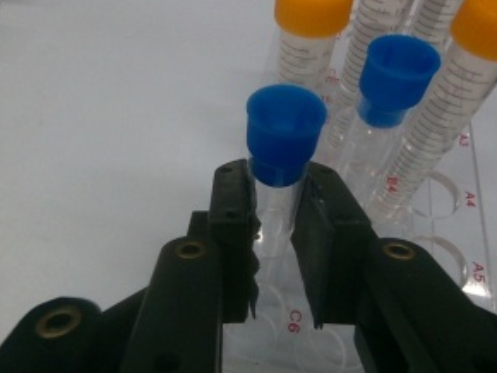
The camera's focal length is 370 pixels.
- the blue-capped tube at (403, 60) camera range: 3 inches
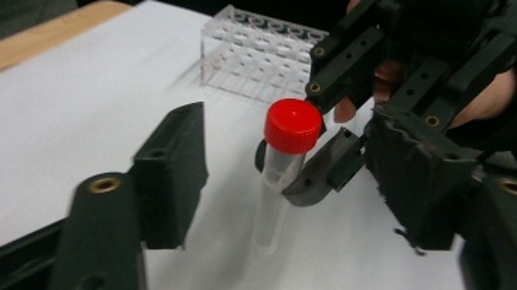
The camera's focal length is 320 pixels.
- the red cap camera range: 5 inches
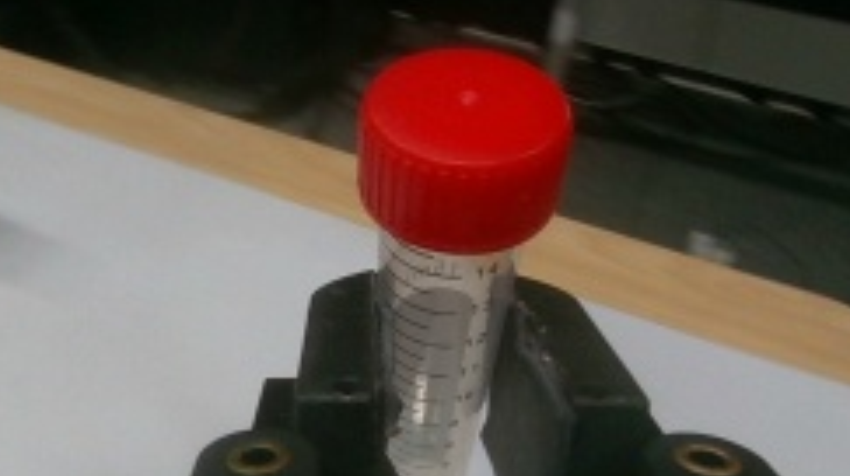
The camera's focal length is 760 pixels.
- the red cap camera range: 2 inches
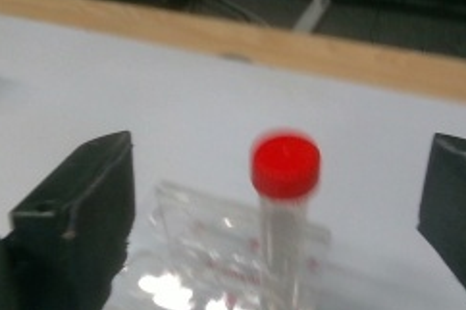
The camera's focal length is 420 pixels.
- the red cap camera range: 5 inches
